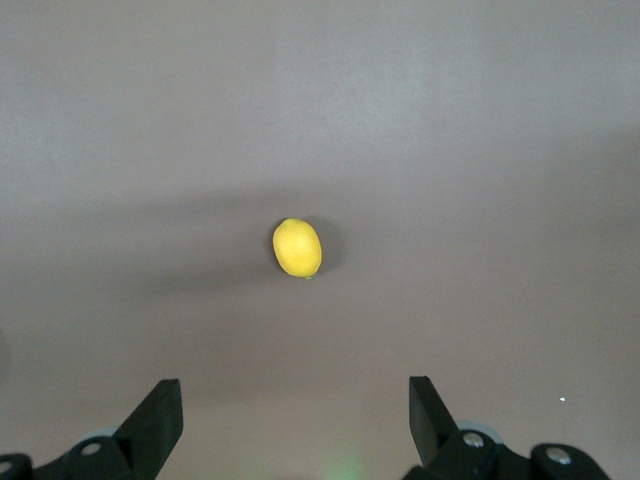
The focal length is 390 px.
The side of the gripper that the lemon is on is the left.
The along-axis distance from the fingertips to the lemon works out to 13.9 inches.
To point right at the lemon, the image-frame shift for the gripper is up.
